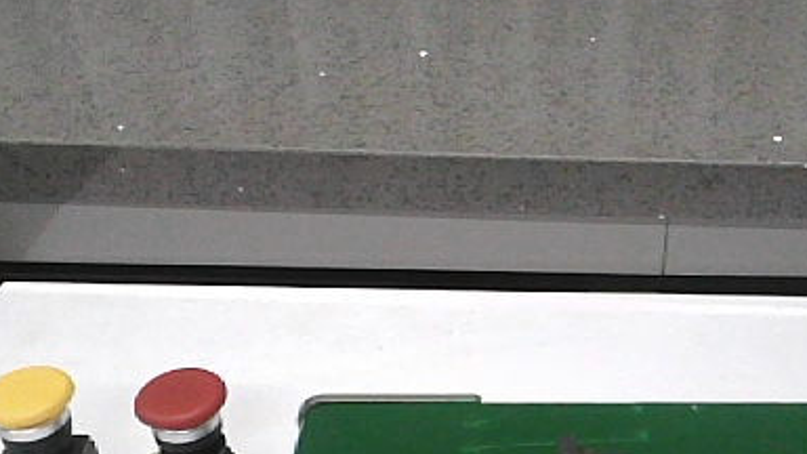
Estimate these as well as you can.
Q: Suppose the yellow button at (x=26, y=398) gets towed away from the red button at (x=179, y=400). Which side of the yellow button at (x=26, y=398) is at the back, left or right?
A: Right.
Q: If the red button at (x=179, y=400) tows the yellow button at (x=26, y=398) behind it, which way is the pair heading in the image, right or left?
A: Right.
